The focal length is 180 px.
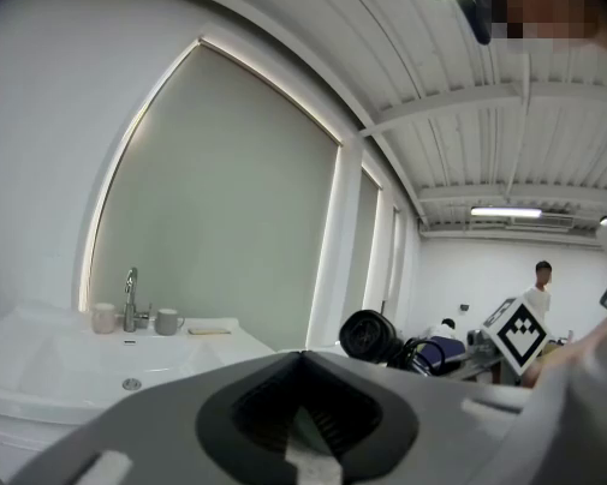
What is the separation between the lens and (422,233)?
12.167ft

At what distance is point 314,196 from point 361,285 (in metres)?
1.259

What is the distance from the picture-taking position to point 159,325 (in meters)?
0.522

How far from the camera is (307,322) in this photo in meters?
1.464

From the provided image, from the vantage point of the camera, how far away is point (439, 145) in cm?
183.1

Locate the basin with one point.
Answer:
(88, 357)

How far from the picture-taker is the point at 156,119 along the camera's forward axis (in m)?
0.704

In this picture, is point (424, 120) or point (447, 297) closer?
point (424, 120)

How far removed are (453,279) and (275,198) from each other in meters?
4.071

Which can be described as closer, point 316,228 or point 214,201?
point 214,201

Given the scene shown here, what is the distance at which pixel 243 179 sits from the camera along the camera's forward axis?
3.565ft

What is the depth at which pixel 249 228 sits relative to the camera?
110.9cm

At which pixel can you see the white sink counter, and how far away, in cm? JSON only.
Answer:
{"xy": [209, 342], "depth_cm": 60.9}

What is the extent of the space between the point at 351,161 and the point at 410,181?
1389 mm

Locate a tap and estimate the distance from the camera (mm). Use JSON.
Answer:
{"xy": [132, 298], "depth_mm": 478}

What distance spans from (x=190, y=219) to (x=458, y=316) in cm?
464.9

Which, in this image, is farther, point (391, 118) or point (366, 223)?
point (366, 223)

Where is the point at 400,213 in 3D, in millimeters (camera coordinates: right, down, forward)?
(1675, -535, 2964)

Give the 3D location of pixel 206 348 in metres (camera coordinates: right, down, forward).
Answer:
(-0.382, 0.410, 0.577)

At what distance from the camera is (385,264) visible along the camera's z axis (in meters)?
2.224
